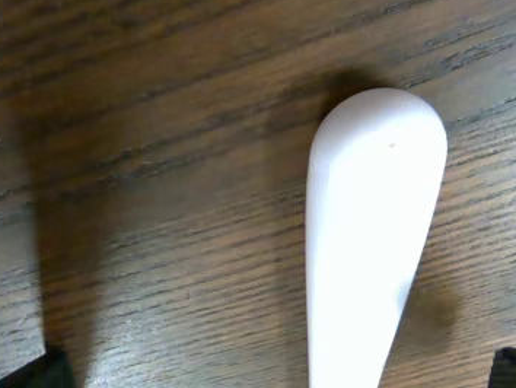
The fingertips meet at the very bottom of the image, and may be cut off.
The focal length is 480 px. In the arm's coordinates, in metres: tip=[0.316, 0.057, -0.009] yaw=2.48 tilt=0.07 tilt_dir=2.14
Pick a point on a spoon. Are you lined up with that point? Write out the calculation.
Spoon: pixel (378, 155)
Going straight down, the gripper lands at: (277, 355)
Gap right in the picture: about 0.014 m
Gap up in the picture: about 0.049 m
Picture right, in the arm's axes = (cos(yaw), sin(yaw)) = (cos(2.48), sin(2.48)) = (-0.789, 0.614)
Picture up, in the arm's axes = (-sin(yaw), cos(yaw)) = (-0.614, -0.789)
Move = gap right * picture right + gap up * picture up = 0.014 * (-0.789, 0.614) + 0.049 * (-0.614, -0.789) = (-0.041, -0.030) m
New position = tip + move = (0.316, 0.057) + (-0.041, -0.030) = (0.275, 0.027) m
Distance to move = sqrt((-0.041)^2 + (-0.030)^2) = 0.051 m
Lined up (within 0.02 m)? 0.051 >= 0.02, so no
